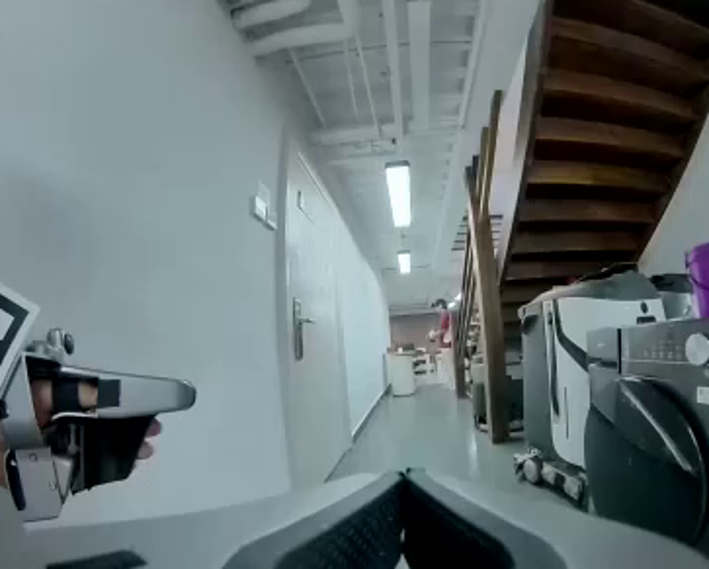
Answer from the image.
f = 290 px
* **straight-line distance the brown wooden staircase seen at (606, 87) to the surface at (528, 407):** 1.85 m
* **depth of the brown wooden staircase seen at (606, 87):** 1.12 m
* **estimated depth of the top control strip seen at (655, 352):** 0.46 m
* **the surface at (528, 407) camera range:** 1.34 m
* **true distance the surface at (557, 261) to the top control strip seen at (655, 352):** 1.86 m
* **3D dist the surface at (651, 147) to the surface at (241, 190):** 2.30 m
* **the surface at (651, 147) depth (from camera):** 1.22 m
